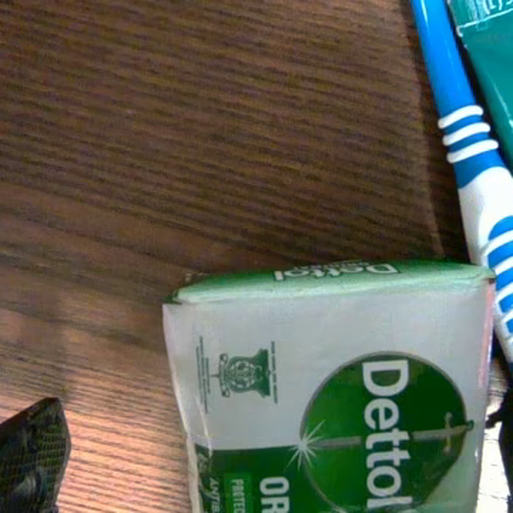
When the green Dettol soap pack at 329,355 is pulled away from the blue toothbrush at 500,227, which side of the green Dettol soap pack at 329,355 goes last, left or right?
right
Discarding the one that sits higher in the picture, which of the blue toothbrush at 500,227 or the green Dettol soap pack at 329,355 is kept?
the green Dettol soap pack
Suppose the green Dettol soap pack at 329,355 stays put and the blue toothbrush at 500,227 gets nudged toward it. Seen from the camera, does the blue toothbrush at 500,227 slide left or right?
left
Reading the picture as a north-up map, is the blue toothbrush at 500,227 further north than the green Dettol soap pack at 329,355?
yes
